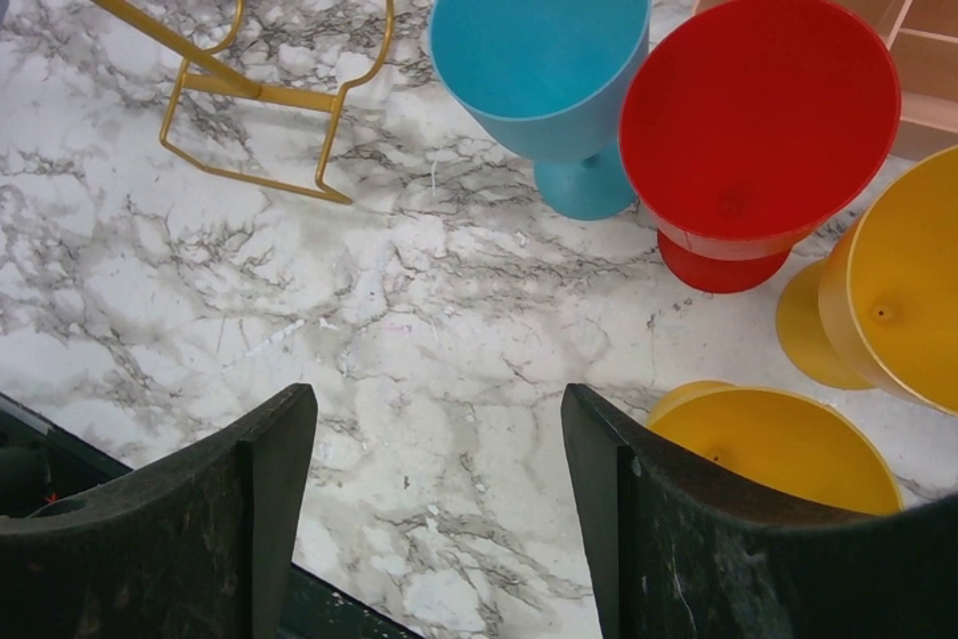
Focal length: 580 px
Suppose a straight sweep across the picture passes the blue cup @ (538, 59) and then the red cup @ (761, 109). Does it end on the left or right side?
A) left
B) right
B)
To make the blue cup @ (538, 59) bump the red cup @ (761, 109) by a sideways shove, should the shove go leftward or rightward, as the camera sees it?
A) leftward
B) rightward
B)
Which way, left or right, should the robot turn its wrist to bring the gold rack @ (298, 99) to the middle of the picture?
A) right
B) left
B)
